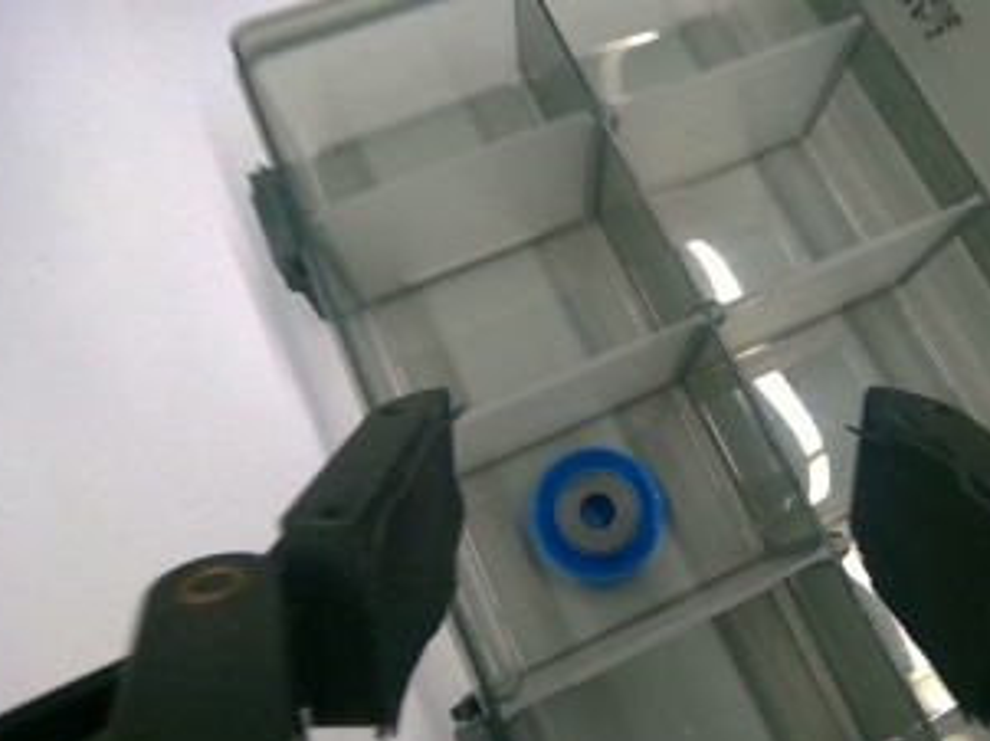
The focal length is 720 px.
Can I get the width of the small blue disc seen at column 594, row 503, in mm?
roughly 28 mm
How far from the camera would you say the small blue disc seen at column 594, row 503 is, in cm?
Its depth is about 16.1 cm.
